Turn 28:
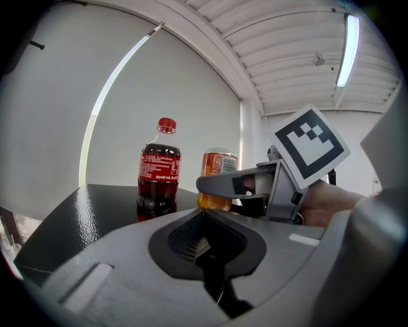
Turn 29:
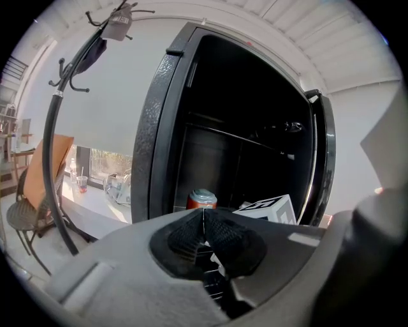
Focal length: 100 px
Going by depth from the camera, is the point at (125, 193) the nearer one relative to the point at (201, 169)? Nope
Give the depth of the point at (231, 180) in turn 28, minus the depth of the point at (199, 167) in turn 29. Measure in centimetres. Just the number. -30.5
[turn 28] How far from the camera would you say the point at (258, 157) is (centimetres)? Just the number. 168.2
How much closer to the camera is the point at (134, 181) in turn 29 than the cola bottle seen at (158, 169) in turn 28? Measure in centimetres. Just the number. 3.3
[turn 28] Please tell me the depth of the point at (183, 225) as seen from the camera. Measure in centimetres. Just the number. 7.1
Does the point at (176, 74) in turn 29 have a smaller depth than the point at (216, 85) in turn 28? Yep
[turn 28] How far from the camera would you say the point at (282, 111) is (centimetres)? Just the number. 189.1
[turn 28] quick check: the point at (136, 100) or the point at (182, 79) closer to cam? point at (136, 100)
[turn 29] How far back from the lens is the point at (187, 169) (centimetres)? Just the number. 40.4
